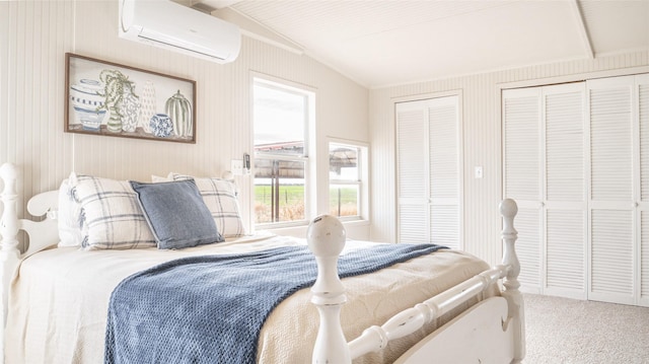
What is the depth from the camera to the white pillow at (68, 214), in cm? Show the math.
Edges: (71, 173), (75, 247)
Actual size across the line of sight ≈ 37.2 cm
Size in the image = √((75 − 71)² + (247 − 173)²) = 74 px
Focal length ≈ 440 px
Distance from the camera = focal length × actual size / size in the image = 440 × 37.2 / 74 = 221.2 cm
